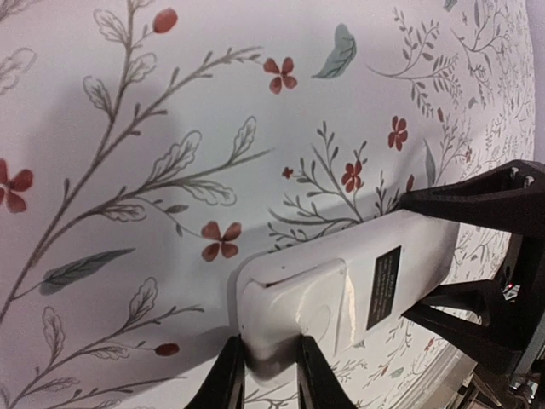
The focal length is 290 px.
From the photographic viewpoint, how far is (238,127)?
8.2 centimetres

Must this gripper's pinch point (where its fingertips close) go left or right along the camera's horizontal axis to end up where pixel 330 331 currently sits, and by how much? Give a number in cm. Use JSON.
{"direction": "right", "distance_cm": 2.2}

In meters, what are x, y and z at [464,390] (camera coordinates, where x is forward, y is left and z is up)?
(0.578, -0.558, -0.546)

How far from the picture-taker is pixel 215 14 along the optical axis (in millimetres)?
69

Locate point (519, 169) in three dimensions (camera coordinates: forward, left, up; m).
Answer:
(0.112, -0.129, 0.016)

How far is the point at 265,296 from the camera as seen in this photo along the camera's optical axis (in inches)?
3.18

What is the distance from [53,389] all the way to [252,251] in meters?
0.086

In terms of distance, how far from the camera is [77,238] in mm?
63

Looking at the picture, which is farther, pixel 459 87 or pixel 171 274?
pixel 459 87

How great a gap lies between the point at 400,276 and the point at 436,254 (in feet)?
0.106

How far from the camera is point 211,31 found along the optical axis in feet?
0.230

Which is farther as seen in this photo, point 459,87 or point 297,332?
point 459,87

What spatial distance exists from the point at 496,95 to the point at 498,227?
7.80 inches

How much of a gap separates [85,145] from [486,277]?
45.0 centimetres

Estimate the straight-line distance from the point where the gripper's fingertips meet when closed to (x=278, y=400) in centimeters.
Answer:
5.6

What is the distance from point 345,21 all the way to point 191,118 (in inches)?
2.77

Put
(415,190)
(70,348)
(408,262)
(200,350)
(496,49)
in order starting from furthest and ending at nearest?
(496,49), (415,190), (408,262), (200,350), (70,348)

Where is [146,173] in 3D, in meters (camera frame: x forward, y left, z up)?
(0.070, 0.032, 0.007)

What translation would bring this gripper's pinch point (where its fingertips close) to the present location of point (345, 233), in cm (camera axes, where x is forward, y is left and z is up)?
(1.2, -2.8, 4.0)

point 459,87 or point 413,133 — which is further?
point 459,87

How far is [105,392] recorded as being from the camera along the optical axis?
2.90 inches

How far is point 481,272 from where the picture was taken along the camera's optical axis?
288 millimetres

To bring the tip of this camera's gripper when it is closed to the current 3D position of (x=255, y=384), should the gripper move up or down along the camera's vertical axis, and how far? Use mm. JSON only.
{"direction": "down", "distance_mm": 29}

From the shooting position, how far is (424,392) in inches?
11.41

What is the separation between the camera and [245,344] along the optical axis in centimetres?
8.7

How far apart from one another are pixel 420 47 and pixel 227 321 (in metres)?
0.155

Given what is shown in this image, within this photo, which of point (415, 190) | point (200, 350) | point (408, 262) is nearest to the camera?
point (200, 350)
